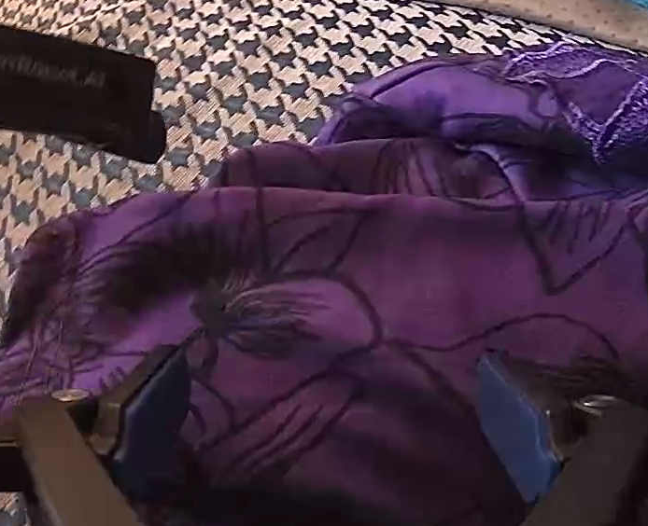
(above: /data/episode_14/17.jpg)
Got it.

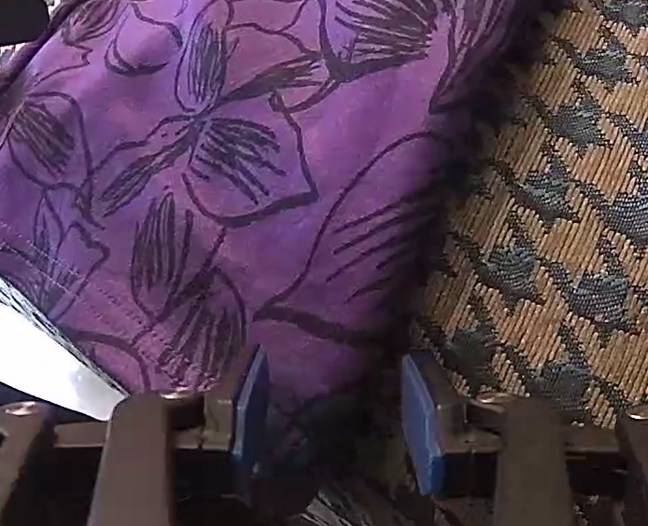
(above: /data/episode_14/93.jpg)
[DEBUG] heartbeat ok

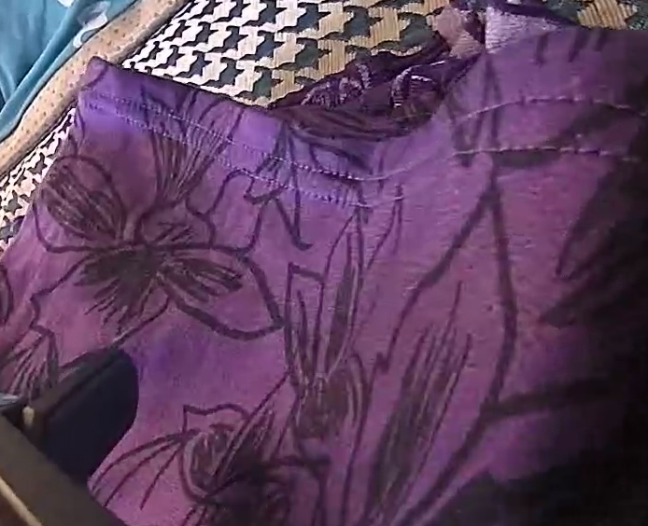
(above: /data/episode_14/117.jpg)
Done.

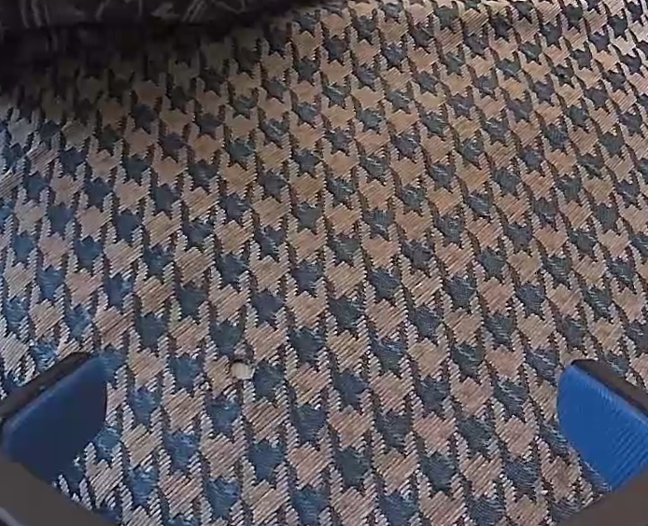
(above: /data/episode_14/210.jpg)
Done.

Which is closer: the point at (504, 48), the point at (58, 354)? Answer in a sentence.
Measured from the camera, the closer of the point at (504, 48) and the point at (58, 354) is the point at (58, 354).

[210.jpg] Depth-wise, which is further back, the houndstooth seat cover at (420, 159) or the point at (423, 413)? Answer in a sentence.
Out of the houndstooth seat cover at (420, 159) and the point at (423, 413), the one further from the camera is the houndstooth seat cover at (420, 159).

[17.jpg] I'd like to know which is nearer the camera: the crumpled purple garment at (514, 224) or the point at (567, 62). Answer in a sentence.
In the comparison between the crumpled purple garment at (514, 224) and the point at (567, 62), the closer to the camera is the crumpled purple garment at (514, 224).

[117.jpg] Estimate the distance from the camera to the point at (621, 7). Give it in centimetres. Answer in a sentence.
The point at (621, 7) appears at a camera distance of 17.2 cm.

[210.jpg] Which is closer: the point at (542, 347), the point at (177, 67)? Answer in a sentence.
In the depth comparison of the point at (542, 347) and the point at (177, 67), the closer one is the point at (542, 347).

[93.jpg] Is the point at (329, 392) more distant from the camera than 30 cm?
no

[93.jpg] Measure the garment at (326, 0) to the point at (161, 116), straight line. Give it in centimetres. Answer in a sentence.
The direct distance between the garment at (326, 0) and the point at (161, 116) works out to 6.9 cm.

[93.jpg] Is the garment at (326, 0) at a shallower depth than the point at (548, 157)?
no

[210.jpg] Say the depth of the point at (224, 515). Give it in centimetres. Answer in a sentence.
Measured from the camera, the point at (224, 515) is 24.6 cm away.

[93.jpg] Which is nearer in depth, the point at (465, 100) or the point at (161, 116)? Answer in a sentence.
In the comparison between the point at (465, 100) and the point at (161, 116), the closer to the camera is the point at (465, 100).

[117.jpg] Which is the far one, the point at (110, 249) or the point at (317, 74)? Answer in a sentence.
Of the pair the point at (110, 249) and the point at (317, 74), the one farther out is the point at (317, 74).

